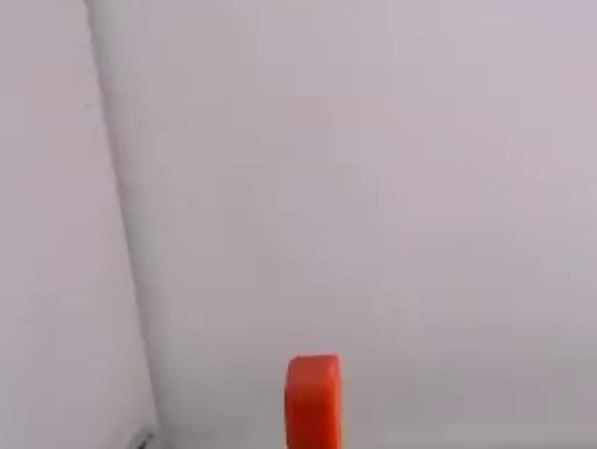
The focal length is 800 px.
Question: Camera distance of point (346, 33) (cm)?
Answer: 92.9 centimetres or so.

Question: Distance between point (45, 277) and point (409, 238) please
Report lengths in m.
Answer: roughly 0.422 metres

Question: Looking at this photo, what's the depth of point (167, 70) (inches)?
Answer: About 38.3 inches from the camera.

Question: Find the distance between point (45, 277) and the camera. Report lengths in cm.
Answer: Point (45, 277) sits about 80.7 centimetres away.

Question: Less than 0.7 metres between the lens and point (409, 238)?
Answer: No.

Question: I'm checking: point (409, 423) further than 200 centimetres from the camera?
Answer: No.

